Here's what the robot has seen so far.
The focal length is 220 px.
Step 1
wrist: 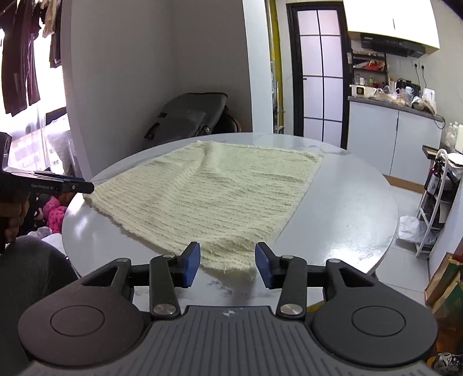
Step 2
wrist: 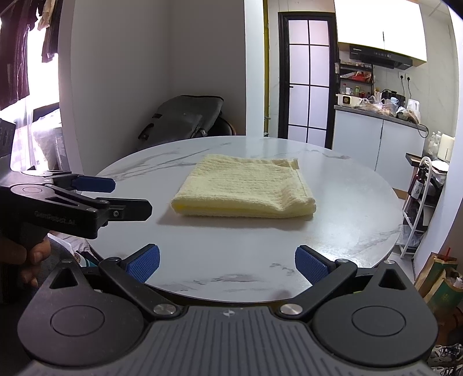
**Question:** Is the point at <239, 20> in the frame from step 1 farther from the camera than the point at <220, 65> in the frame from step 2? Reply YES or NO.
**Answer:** NO

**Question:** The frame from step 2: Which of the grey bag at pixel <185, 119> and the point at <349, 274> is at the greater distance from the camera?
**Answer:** the grey bag at pixel <185, 119>

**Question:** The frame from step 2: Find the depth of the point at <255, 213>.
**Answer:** about 231 millimetres

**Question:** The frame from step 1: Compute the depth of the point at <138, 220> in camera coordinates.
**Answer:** about 241 millimetres

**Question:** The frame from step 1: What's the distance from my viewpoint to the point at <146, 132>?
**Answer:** about 1029 millimetres

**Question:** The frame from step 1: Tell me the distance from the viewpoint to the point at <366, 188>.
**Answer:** about 276 millimetres

